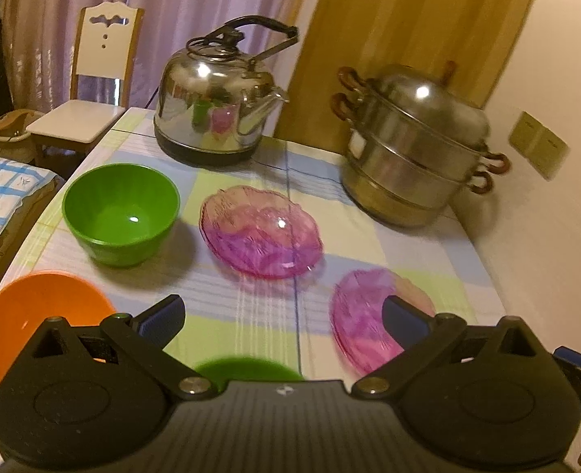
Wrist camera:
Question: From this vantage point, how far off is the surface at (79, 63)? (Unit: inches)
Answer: 43.1 inches

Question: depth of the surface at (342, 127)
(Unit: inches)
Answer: 27.4 inches

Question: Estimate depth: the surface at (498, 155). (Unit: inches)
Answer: 19.8 inches

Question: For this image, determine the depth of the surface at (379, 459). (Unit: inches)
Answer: 1.6 inches

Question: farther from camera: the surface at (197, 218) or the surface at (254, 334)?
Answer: the surface at (197, 218)

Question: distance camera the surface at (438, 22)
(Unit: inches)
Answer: 19.9 inches

